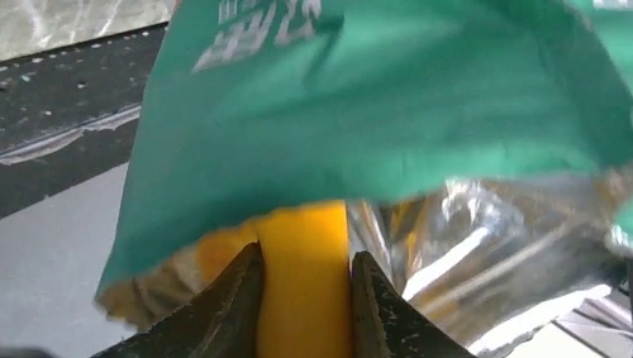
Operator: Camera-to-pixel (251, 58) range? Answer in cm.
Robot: The depth is 11.7 centimeters.
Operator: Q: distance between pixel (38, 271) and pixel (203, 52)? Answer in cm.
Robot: Around 40.1 centimeters.
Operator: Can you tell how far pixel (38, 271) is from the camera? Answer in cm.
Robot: It's 45.2 centimeters away.
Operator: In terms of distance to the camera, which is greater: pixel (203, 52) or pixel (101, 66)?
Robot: I think pixel (101, 66).
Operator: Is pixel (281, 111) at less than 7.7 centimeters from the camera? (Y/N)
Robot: N.
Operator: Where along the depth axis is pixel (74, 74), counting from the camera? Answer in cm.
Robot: Pixel (74, 74) sits about 37.6 centimeters away.
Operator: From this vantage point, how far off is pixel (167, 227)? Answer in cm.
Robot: The camera is 11.0 centimeters from pixel (167, 227).
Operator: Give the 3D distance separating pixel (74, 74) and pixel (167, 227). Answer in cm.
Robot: About 30.9 centimeters, straight-line.
